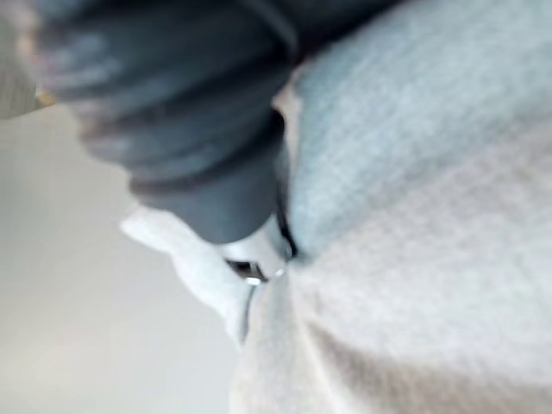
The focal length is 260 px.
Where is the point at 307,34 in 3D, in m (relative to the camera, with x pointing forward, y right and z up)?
(0.077, 0.011, 0.054)

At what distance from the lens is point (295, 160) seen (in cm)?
9.4

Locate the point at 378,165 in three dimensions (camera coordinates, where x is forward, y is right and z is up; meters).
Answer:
(0.080, 0.034, 0.016)

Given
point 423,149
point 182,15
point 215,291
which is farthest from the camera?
point 215,291

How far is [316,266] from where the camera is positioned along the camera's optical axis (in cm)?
9.2

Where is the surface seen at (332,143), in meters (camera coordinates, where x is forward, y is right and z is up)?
(0.086, 0.021, 0.024)

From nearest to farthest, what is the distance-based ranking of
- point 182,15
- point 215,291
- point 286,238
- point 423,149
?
point 182,15 < point 423,149 < point 286,238 < point 215,291

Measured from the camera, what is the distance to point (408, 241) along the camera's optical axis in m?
0.071

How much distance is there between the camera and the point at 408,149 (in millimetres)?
77

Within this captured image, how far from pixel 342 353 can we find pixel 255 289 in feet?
0.146

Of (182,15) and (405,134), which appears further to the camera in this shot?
(405,134)

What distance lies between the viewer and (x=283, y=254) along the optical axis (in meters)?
0.100

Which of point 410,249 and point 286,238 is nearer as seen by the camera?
point 410,249

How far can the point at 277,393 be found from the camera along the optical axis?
96 mm

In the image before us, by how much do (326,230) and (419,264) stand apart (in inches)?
1.12

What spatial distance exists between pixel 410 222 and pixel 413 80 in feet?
0.137

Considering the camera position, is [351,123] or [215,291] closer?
[351,123]

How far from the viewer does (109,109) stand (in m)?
0.056

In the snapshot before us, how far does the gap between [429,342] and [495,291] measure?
23mm

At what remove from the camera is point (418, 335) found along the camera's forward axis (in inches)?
2.88

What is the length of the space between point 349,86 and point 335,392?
0.330 ft

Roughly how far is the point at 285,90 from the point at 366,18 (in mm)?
32

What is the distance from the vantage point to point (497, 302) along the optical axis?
60 mm
